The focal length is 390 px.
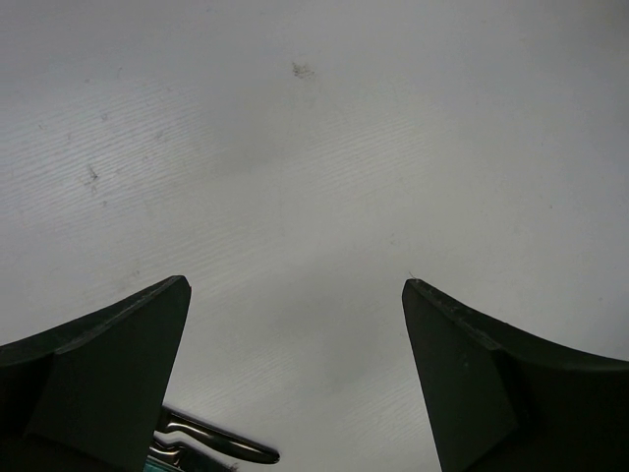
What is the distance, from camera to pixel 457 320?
0.324 ft

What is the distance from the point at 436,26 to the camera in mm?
368

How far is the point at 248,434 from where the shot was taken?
1.119 feet

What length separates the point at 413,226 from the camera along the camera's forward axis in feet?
1.223

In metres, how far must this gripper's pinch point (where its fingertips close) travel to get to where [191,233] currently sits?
0.195

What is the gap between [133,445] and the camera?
0.343 feet

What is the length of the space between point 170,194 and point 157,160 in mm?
28

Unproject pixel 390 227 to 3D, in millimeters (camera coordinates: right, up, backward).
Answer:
(76, 14, -366)

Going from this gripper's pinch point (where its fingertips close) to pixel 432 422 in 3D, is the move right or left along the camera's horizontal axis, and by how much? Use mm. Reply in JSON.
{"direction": "right", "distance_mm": 43}

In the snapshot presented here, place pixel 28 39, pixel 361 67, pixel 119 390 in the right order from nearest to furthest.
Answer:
pixel 119 390 → pixel 28 39 → pixel 361 67

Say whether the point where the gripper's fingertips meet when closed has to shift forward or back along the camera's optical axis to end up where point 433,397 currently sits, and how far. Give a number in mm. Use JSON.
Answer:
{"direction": "back", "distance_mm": 32}

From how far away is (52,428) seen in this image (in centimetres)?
7.2

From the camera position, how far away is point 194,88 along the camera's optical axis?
31.3 centimetres

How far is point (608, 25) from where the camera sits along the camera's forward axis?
16.73 inches

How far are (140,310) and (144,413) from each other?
3.1 centimetres

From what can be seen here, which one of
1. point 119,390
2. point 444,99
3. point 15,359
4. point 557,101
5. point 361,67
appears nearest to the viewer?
point 15,359

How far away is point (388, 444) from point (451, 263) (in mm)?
192

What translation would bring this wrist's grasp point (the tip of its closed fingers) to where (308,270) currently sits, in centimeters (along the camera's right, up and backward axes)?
(0.3, -0.9, -19.8)

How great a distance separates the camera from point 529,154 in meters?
0.405

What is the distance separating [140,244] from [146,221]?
0.019 meters

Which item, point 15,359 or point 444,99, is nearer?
point 15,359

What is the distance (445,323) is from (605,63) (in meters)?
0.489

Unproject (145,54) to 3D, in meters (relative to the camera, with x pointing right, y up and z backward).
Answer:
(-0.131, 0.149, -0.302)

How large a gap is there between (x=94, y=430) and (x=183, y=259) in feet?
0.789

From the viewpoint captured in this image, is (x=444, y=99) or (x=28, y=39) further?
(x=444, y=99)

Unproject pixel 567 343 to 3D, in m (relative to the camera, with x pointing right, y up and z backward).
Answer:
(0.292, -0.116, -0.432)

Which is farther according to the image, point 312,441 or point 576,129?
point 576,129
